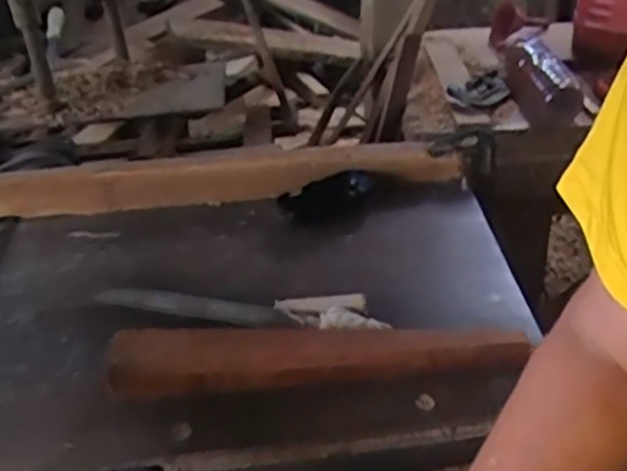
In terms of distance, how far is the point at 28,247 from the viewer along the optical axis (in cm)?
82.7

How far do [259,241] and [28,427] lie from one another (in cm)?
30.3

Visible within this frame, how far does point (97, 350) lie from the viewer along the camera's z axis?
0.68 metres

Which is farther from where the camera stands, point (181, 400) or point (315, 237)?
point (315, 237)

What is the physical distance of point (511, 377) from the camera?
594mm

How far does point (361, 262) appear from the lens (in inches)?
29.77

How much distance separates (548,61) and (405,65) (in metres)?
0.27

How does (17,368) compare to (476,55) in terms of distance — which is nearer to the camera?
(17,368)

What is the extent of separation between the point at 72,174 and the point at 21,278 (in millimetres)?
139

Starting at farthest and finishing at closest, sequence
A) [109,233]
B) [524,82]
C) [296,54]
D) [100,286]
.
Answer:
[296,54]
[524,82]
[109,233]
[100,286]

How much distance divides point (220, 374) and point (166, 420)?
0.181 feet

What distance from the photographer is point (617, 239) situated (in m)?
0.34

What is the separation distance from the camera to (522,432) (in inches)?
15.59

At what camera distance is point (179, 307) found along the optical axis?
71.2 cm

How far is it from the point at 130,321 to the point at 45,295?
11.0cm

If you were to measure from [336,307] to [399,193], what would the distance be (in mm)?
224

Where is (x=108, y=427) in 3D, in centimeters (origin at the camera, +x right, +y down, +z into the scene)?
(-16.6, 15.6, 59.9)

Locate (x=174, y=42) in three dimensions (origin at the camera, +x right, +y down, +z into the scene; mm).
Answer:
(-508, -707, 2670)

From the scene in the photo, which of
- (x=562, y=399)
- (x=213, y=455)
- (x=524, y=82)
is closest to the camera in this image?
(x=562, y=399)

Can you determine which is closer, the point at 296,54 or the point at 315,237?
the point at 315,237

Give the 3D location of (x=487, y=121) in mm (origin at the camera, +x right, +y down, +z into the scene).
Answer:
(317, -207, 1307)

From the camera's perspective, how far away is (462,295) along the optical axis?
0.71 m

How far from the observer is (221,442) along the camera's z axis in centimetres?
58.5
